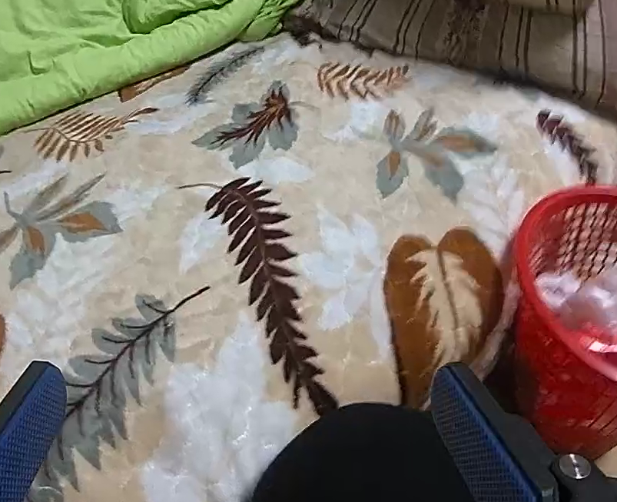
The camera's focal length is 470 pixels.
Q1. I need the actual distance from the spot at (452, 223) to the leaf-patterned bedspread seen at (138, 276), not the on-screen one. Round it. Reply in plain English.
A1. Around 24cm.

Q2. Is the spot at (559, 330) further back in the scene than the leaf-patterned bedspread seen at (138, 276)? True or false?
A2. false

Q3. Quick one: depth of the spot at (422, 220)? Round it. Reply in plain English.
A3. 36cm from the camera.

Q4. Measure the spot at (515, 299) to the spot at (422, 220), straight line. Round it. Reply in plain English.
A4. I get 9cm.

Q5. Which is closer to where the photo was taken from, the spot at (81, 361) or the spot at (515, 299)? Reply in plain English.
A5. The spot at (81, 361) sits closer.

Q6. Checking: how far is the spot at (452, 223) from my camera right now? Round it. Reply in plain English.
A6. 36cm from the camera.

